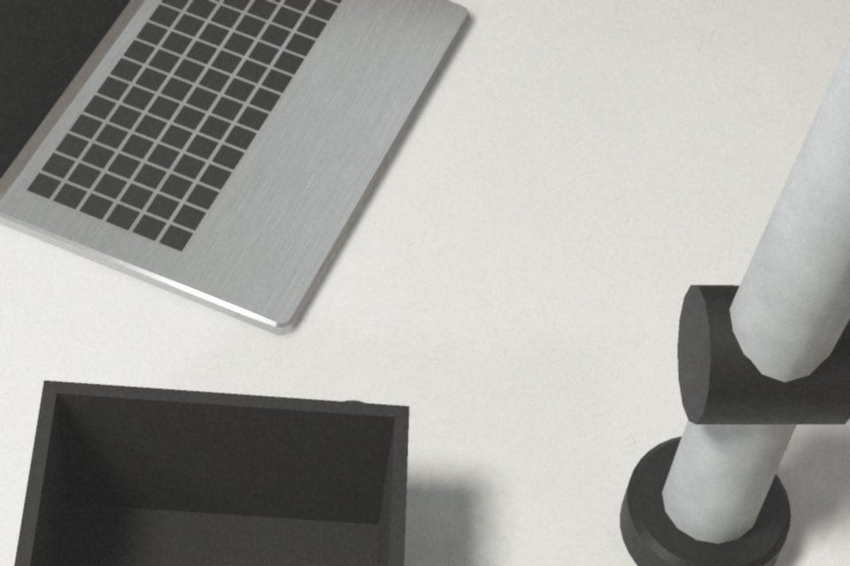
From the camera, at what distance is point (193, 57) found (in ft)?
4.719

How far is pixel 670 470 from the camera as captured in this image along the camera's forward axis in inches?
47.88

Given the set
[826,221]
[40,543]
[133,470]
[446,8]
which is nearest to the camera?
[826,221]

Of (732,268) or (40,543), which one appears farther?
(732,268)

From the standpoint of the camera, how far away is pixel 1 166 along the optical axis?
53.19 inches

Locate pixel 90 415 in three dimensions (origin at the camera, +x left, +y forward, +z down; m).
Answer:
(0.184, 1.156, 0.073)

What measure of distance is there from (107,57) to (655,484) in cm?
48.6

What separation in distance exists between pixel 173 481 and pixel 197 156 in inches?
10.46

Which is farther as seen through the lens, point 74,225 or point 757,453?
point 74,225

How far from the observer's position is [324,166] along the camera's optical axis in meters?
1.393

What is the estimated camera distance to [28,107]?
137.2 cm

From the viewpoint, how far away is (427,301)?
4.426ft

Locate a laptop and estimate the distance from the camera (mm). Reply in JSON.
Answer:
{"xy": [210, 133], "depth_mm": 1399}

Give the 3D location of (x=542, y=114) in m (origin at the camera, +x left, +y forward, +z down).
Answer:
(-0.081, 1.454, -0.117)

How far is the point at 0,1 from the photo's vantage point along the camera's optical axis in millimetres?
1353

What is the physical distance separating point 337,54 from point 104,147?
18.0cm

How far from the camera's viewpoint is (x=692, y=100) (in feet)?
4.840

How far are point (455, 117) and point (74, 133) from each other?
0.259 metres
